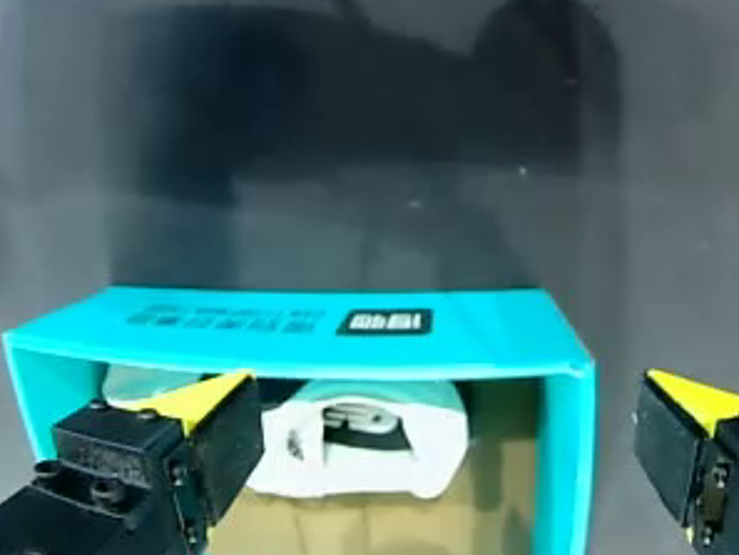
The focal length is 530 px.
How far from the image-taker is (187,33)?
37.4 centimetres

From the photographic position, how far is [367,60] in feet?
1.174

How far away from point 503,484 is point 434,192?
0.250m

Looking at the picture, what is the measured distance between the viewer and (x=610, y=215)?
35.5 cm

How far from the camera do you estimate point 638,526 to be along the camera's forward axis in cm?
41.4

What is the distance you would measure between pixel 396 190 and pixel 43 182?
338 millimetres

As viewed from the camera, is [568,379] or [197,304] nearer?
[568,379]

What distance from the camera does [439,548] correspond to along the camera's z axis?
437mm

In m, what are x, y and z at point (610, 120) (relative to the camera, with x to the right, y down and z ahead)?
(0.174, -0.110, 0.339)

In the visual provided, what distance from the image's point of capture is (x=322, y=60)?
1.191ft

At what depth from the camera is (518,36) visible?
33.6 cm

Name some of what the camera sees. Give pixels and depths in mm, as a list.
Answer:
- shoe (369, 446): 345 mm

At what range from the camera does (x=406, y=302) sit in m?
0.366

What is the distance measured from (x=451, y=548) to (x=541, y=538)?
0.299 feet

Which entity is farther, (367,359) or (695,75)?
(695,75)

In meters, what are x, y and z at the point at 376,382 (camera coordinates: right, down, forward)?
(0.003, 0.064, 0.320)

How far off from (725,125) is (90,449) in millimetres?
426
